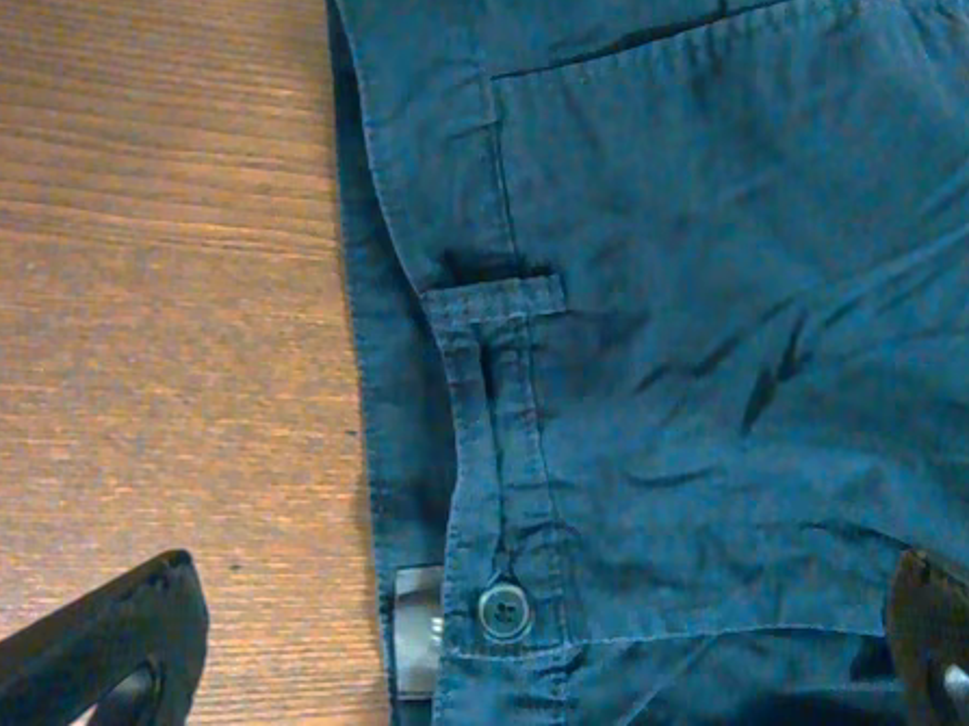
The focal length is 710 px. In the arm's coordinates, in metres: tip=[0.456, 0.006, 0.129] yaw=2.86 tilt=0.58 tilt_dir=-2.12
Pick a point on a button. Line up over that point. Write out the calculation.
Button: at (501, 607)
Going straight down, the gripper lands at: (476, 487)
Offset right in the picture ≈ 0.008 m
Offset up in the picture ≈ -0.036 m
Picture right, in the arm's axes = (cos(yaw), sin(yaw)) = (cos(2.86), sin(2.86)) = (-0.961, 0.278)
Picture up, in the arm's axes = (-sin(yaw), cos(yaw)) = (-0.278, -0.961)
Move = offset right × picture right + offset up × picture up = 0.008 × (-0.961, 0.278) + (-0.036) × (-0.278, -0.961) = (0.002, 0.037) m
Goal = tip + move = (0.456, 0.006) + (0.002, 0.037) = (0.458, 0.043) m
Distance to move = √(0.002² + 0.037²) = 0.037 m
Lined up before the move (within 0.02 m)? 0.037 ≥ 0.02, so no
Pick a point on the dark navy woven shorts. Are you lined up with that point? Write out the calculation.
Dark navy woven shorts: at (792, 226)
Going straight down, the gripper lands at: (476, 487)
Offset right in the picture ≈ 0.110 m
Offset up in the picture ≈ 0.089 m
Picture right, in the arm's axes = (cos(yaw), sin(yaw)) = (cos(2.86), sin(2.86)) = (-0.961, 0.278)
Picture up, in the arm's axes = (-sin(yaw), cos(yaw)) = (-0.278, -0.961)
Move = offset right × picture right + offset up × picture up = 0.110 × (-0.961, 0.278) + 0.089 × (-0.278, -0.961) = (-0.130, -0.055) m
Goal = tip + move = (0.456, 0.006) + (-0.130, -0.055) = (0.326, -0.049) m
Distance to move = √((-0.130)² + (-0.055)²) = 0.141 m
Lined up (within 0.02 m)? 0.141 ≥ 0.02, so no
